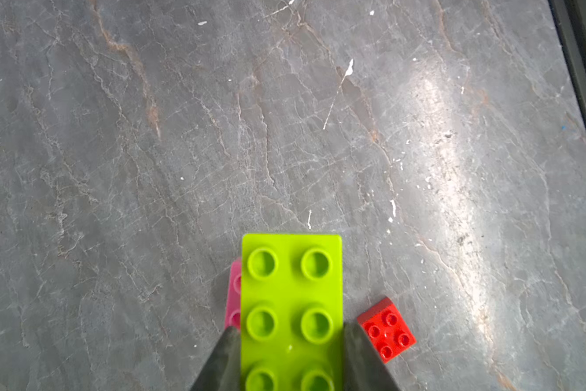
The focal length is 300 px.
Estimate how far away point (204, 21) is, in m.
0.291
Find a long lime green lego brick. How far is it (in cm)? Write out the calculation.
Pixel: (292, 289)
Opposite edges: (241, 332), (342, 332)
Span in pixels = 342 - 241 = 101 px
Physical span: about 3.0 cm
Distance = focal length * physical span / span in pixels = 300 * 3.0 / 101 = 8.9 cm
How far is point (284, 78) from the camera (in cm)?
27.9
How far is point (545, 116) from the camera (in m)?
0.258
